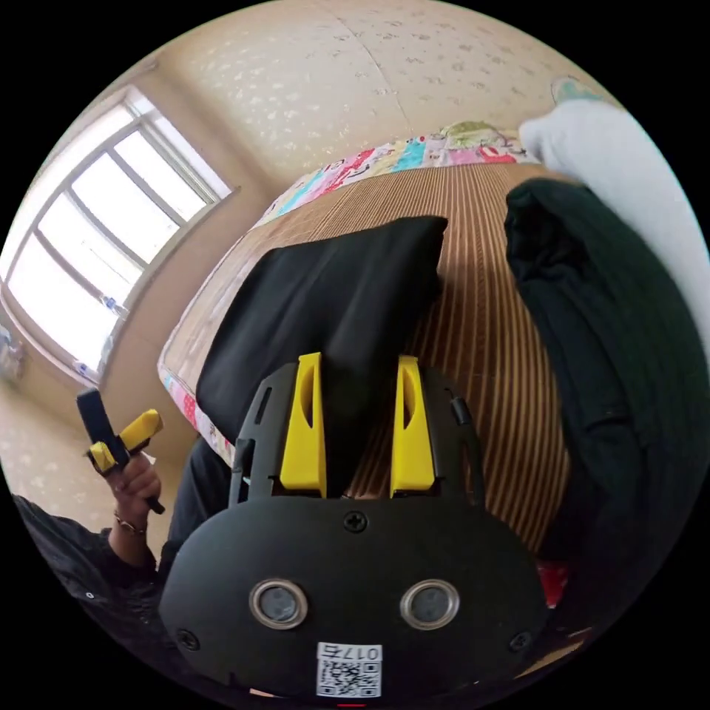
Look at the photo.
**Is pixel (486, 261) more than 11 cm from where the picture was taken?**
yep

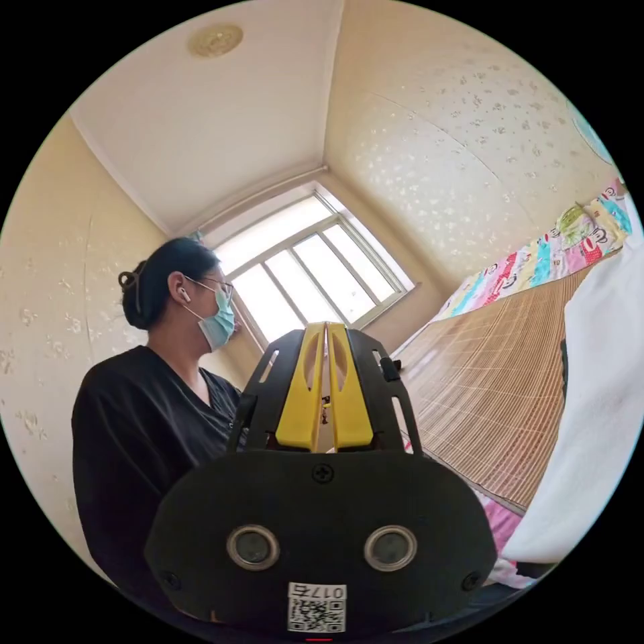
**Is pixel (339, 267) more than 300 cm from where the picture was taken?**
nope

